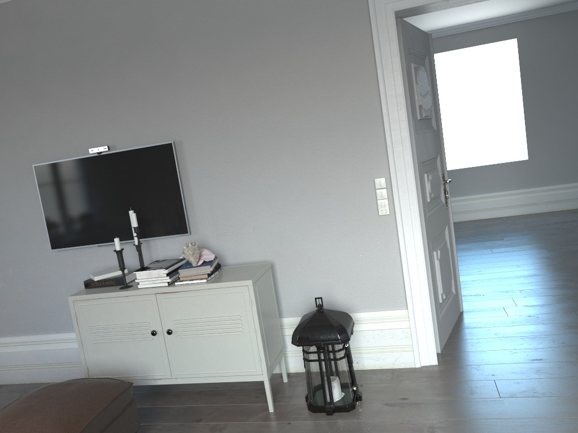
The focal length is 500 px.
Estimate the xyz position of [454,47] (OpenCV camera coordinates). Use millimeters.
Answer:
(2323, -2333, 7020)

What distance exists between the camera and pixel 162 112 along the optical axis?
3.18 metres

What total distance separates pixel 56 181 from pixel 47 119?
0.42 m

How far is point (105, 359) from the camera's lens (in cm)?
295

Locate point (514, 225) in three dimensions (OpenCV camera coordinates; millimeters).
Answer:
(2935, 156, 6516)

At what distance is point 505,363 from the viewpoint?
290 centimetres

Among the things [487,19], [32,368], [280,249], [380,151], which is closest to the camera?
[380,151]

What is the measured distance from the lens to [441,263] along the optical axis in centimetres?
330

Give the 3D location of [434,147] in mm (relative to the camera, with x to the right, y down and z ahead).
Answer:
(998, -452, 3437)

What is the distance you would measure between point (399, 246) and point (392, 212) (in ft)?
0.67

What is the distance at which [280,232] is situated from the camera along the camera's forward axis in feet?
10.3

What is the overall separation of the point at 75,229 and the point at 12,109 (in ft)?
3.08

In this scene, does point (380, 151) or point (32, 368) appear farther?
point (32, 368)

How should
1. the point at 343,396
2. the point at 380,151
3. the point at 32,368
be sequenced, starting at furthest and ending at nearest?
the point at 32,368 > the point at 380,151 > the point at 343,396

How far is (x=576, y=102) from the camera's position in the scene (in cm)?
678

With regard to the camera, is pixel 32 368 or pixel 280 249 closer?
pixel 280 249

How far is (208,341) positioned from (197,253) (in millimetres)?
496

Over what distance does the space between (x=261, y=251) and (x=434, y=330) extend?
1199 mm

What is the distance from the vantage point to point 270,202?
3110 millimetres

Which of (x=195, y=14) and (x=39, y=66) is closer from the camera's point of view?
(x=195, y=14)

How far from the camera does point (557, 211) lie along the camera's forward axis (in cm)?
695

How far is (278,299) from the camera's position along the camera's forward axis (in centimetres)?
320

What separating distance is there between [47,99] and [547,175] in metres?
6.39
